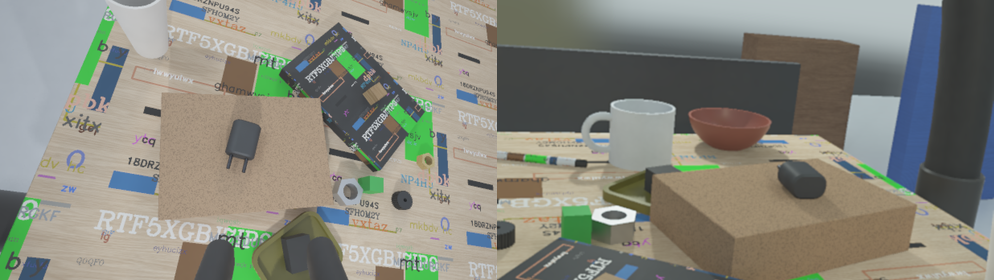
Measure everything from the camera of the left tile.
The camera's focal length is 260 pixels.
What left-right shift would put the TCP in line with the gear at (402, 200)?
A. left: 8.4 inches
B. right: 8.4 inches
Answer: B
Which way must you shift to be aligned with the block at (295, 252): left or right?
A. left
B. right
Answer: B
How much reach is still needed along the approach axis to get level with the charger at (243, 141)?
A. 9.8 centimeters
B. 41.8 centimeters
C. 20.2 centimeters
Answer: C
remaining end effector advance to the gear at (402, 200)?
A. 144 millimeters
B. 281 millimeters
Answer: B
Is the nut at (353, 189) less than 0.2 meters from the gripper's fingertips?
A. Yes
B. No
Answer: B
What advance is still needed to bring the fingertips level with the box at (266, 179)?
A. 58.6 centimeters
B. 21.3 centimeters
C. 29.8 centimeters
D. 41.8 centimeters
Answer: B
